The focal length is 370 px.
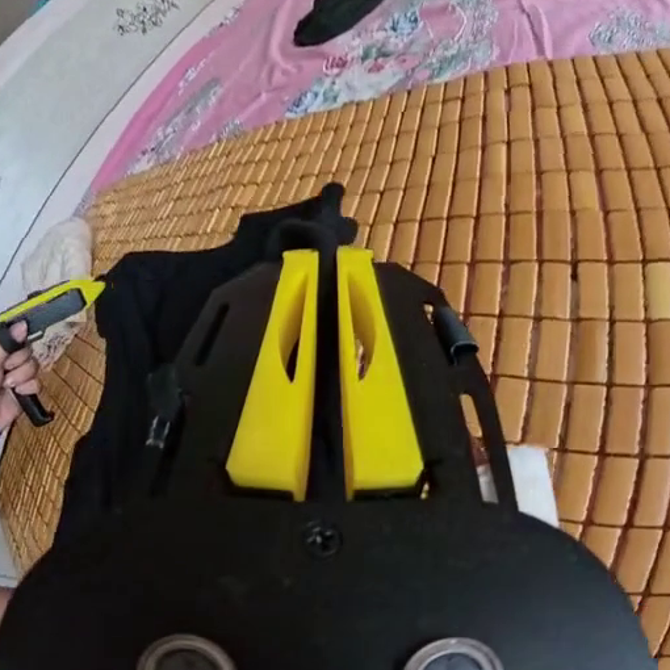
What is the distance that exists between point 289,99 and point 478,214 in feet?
1.180

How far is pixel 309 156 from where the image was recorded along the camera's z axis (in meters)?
0.367

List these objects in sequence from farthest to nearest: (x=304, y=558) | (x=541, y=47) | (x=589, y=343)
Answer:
(x=541, y=47) → (x=589, y=343) → (x=304, y=558)

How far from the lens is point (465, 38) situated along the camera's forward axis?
30.6cm

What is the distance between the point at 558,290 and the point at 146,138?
0.939m

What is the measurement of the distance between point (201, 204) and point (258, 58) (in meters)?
0.405

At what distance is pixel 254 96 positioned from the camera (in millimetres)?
505

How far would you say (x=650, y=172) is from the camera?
17.3 centimetres

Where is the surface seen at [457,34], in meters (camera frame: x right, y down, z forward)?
(0.148, -0.334, 0.314)

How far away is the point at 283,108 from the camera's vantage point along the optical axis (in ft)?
1.440

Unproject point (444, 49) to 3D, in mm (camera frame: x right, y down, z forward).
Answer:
(128, -310, 318)

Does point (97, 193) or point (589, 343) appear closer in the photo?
point (589, 343)

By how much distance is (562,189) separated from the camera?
0.205m

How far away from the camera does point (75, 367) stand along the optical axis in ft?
1.532

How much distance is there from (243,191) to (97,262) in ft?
1.229

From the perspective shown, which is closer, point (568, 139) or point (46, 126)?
point (568, 139)

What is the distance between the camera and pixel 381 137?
31.6cm

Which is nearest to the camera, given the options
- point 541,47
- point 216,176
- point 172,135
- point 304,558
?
point 304,558

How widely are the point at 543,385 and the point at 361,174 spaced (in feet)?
0.769

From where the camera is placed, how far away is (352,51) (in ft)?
1.342

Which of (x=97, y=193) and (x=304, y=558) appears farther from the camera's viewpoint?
(x=97, y=193)

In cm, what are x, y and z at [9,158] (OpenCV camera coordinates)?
(-82.9, -39.5, 63.4)

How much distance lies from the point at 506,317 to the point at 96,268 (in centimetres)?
65.2
